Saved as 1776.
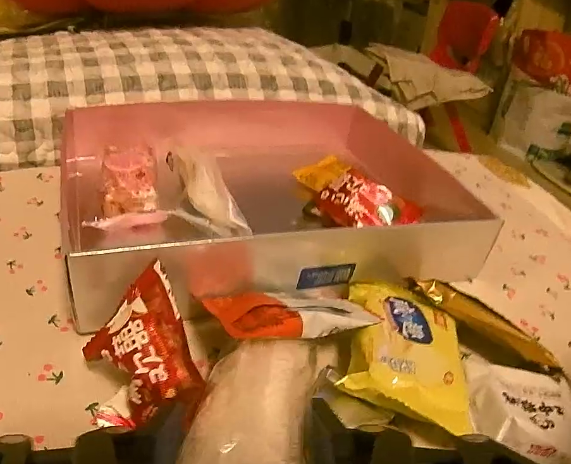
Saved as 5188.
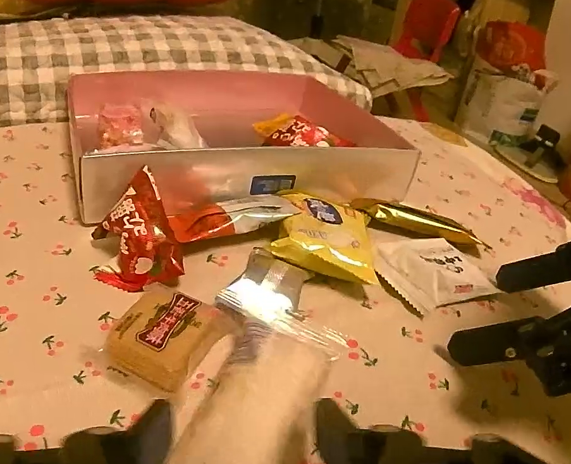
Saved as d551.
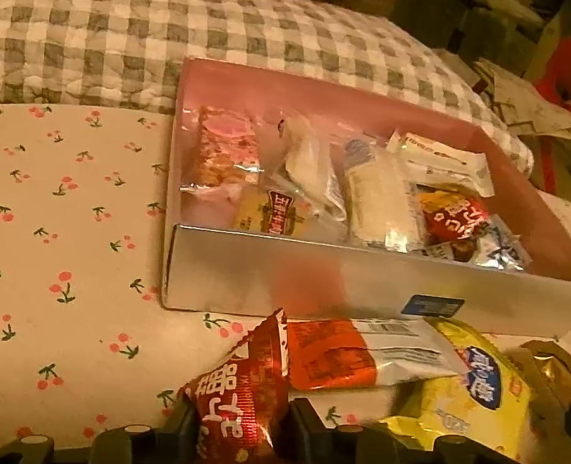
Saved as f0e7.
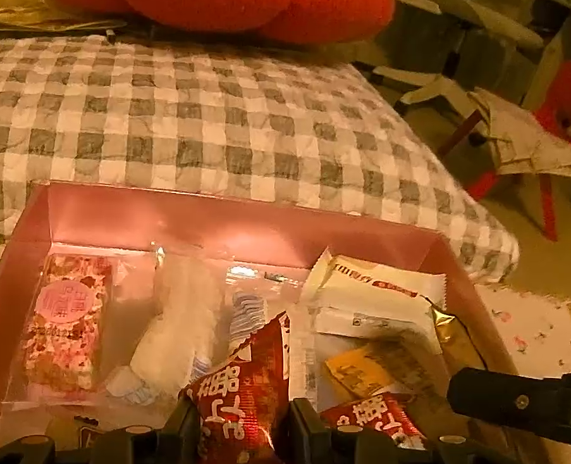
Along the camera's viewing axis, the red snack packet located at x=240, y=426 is 12.9 centimetres out.
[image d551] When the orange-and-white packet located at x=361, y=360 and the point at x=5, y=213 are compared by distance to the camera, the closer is the orange-and-white packet located at x=361, y=360.
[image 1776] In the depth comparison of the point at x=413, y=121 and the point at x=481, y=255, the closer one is the point at x=481, y=255.
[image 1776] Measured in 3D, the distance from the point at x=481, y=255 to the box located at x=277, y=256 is 14.7 centimetres.
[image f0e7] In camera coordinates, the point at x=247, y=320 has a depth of 22.5 centimetres.
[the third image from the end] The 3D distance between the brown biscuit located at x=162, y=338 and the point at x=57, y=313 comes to 6.8 centimetres.
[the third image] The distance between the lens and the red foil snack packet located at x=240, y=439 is 12.6 centimetres.
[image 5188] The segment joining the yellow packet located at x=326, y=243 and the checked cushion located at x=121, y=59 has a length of 31.2 centimetres.
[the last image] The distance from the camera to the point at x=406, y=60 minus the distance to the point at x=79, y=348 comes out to 173.7 centimetres.
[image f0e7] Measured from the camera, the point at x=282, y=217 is 28.1 centimetres away.
